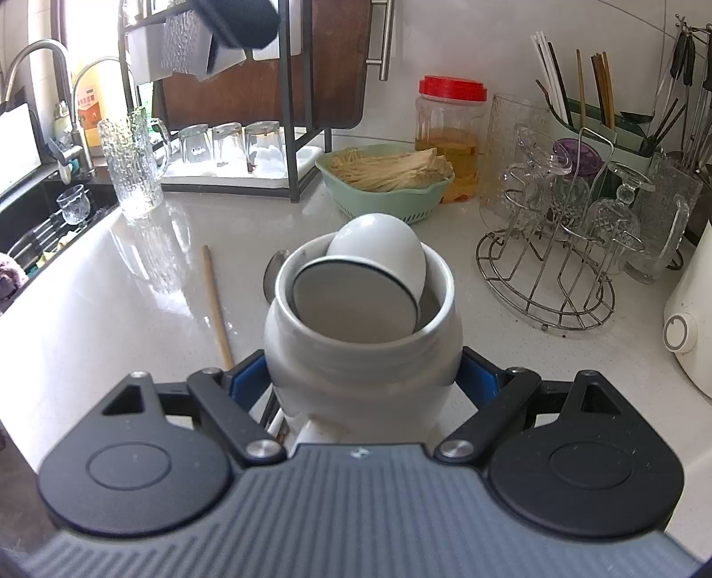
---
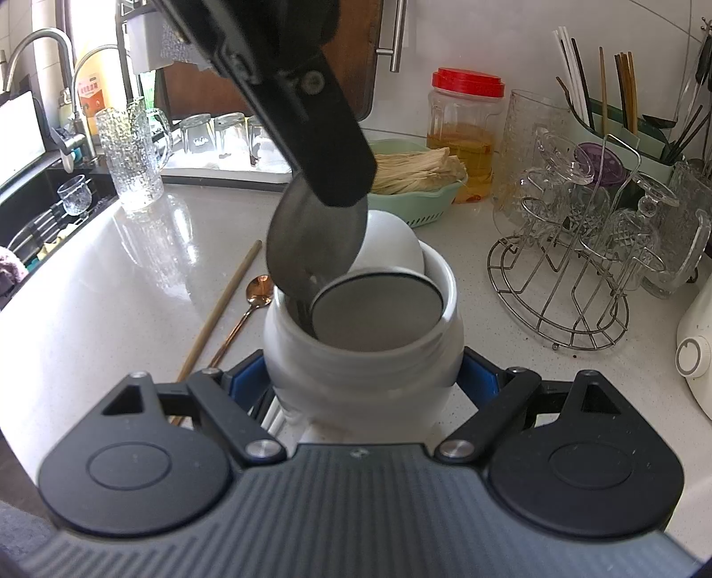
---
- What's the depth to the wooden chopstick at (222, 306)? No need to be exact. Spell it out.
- two hundred sixty-five millimetres
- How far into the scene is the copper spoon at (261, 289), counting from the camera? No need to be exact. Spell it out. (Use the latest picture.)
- two hundred seventy-eight millimetres
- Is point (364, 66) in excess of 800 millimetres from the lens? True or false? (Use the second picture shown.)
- false
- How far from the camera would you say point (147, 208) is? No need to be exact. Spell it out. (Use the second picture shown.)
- three hundred ninety-one millimetres
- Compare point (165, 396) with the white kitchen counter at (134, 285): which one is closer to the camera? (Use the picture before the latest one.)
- point (165, 396)
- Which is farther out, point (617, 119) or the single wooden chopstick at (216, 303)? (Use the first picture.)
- point (617, 119)
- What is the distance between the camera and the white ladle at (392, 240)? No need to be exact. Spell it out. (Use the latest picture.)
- one hundred twelve millimetres
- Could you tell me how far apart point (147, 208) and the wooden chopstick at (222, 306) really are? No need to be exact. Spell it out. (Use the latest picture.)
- two hundred fifty-four millimetres
